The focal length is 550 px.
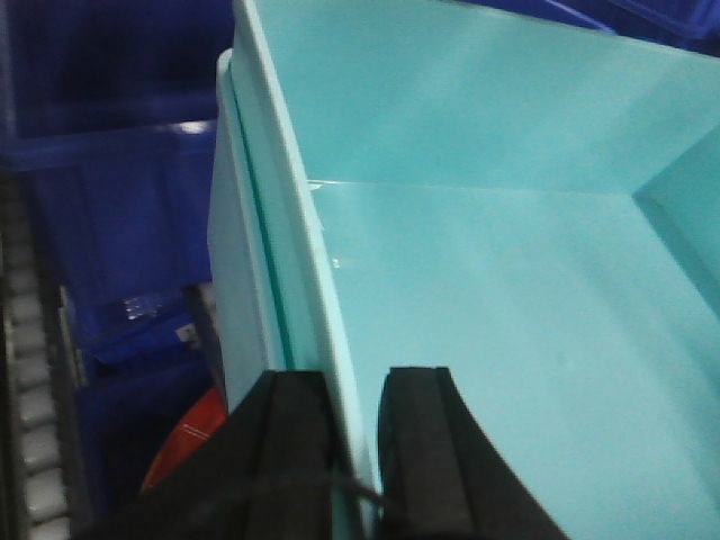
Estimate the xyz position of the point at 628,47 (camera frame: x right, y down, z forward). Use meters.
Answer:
(0.143, -0.100, 0.285)

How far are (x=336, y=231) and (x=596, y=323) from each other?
0.492ft

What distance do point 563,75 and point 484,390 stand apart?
163 millimetres

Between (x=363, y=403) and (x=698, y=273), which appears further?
(x=698, y=273)

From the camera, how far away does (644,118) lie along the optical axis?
32.6 centimetres

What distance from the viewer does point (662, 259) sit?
1.159ft

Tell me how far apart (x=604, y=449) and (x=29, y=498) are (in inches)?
14.54

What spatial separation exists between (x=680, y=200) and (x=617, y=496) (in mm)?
215

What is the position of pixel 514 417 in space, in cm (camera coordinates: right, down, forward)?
(7.3, 7.5, 24.3)

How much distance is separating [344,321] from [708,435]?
7.67 inches

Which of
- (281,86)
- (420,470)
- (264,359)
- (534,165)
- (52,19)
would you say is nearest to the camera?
(420,470)

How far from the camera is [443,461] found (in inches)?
3.23

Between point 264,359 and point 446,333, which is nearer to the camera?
point 264,359

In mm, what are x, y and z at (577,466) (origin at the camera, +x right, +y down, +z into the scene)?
(101, 98, 247)

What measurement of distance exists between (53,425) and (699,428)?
0.434 metres

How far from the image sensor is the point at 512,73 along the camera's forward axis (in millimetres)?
273

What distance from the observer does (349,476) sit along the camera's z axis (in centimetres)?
9.8

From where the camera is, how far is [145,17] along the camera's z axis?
632mm

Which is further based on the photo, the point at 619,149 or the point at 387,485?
the point at 619,149

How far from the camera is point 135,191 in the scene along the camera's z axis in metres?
0.394

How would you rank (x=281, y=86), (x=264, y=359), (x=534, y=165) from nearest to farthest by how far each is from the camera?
(x=264, y=359)
(x=281, y=86)
(x=534, y=165)

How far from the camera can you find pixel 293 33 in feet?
0.700

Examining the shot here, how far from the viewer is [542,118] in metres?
0.298
